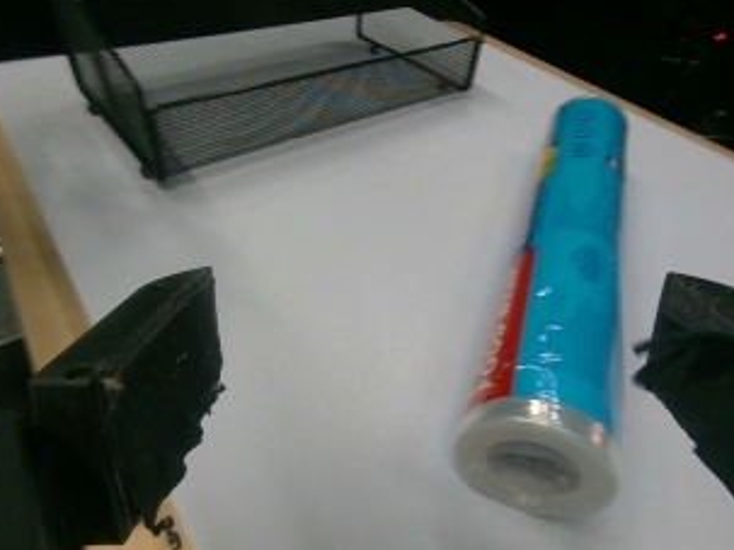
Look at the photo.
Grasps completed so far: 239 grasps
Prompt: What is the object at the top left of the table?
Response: A black wire mesh tray

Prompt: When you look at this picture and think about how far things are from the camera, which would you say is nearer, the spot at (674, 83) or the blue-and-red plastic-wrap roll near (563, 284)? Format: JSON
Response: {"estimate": "blue-and-red plastic-wrap roll near (563, 284)"}

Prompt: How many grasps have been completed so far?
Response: 239 grasps

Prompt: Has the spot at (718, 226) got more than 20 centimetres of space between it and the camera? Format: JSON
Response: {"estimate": true}

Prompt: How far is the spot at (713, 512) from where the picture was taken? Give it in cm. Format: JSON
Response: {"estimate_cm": 22.0}

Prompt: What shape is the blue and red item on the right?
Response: A long cylinder

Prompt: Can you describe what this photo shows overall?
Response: A white tabletop with wood-coloured edges holds a black wire mesh tray at the back and a blue and red roll of wrap on the right. Two dark gripper fingers with ragged edges come in from the left and right sides. The area beyond the table is dark.

